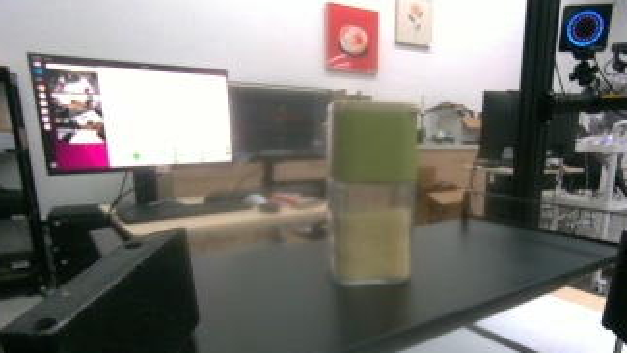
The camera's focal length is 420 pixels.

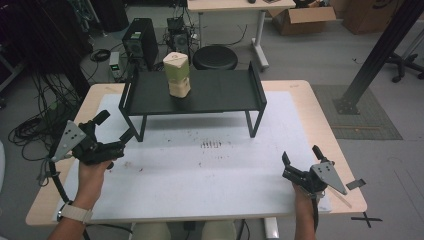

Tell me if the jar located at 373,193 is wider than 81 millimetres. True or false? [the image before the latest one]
false
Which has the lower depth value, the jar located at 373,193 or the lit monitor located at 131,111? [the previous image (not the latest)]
the jar
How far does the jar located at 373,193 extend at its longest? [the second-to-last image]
124 millimetres
